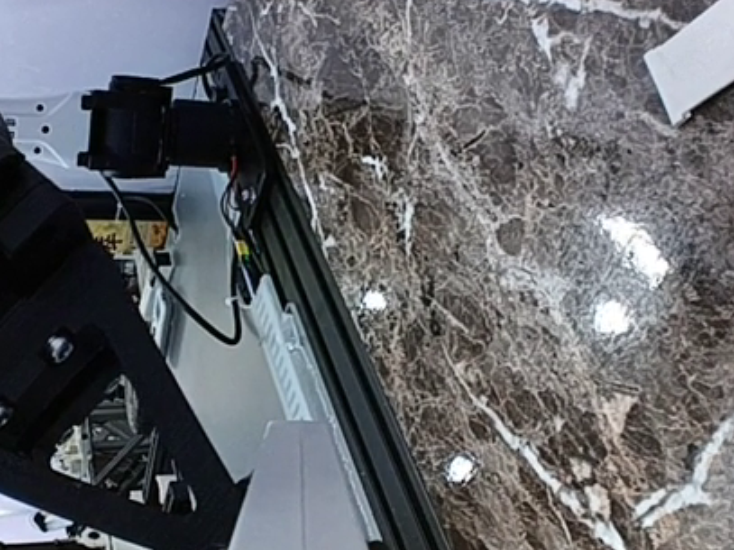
Query: Find the depth of pixel (x=617, y=509).
A: 0.14 metres
B: 0.20 metres
C: 0.10 metres
Result: B
Query: Not the pixel distance, the real one: how far is pixel (x=578, y=529) from pixel (x=617, y=509)? Answer in m. Roughly is fine.
Result: 0.02 metres.
Query: What's the z-distance of pixel (x=466, y=305) from the camera?
A: 0.18 metres
B: 0.28 metres
Result: B
